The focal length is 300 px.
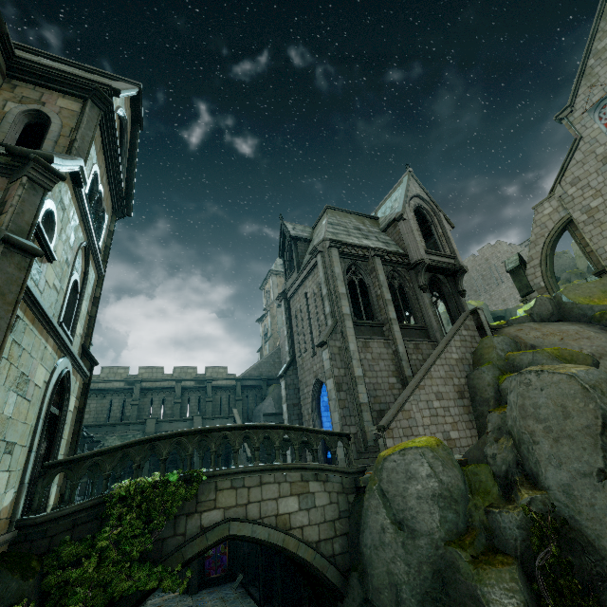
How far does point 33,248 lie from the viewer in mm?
6016

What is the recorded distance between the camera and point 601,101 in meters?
19.5

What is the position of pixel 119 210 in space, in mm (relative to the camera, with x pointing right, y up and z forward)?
(-9330, 4749, 15430)

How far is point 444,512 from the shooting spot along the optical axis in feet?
25.7

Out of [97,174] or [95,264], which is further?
[95,264]

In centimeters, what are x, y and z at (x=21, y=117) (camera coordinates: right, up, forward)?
(-873, 577, 939)

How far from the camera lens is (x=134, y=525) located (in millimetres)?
7316

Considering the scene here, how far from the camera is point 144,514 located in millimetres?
7555

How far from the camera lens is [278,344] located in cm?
3594

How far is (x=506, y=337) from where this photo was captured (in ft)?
51.0

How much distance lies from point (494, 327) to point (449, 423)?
715 centimetres

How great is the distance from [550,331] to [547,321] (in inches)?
82.4

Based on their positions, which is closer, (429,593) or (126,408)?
(429,593)

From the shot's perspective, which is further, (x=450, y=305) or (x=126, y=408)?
(x=126, y=408)

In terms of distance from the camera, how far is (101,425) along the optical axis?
2295 cm

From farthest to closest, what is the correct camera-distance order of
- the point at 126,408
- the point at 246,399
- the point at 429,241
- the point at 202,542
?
the point at 246,399 → the point at 126,408 → the point at 429,241 → the point at 202,542

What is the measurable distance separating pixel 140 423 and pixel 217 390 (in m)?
7.85

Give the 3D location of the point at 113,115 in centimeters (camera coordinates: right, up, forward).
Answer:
(-725, 718, 1157)

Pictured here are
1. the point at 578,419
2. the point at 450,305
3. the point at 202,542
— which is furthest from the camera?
the point at 450,305

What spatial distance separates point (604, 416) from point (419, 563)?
5.58m

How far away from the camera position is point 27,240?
6.36 m

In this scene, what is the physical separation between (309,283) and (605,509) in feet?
55.3

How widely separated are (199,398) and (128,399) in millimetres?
7186
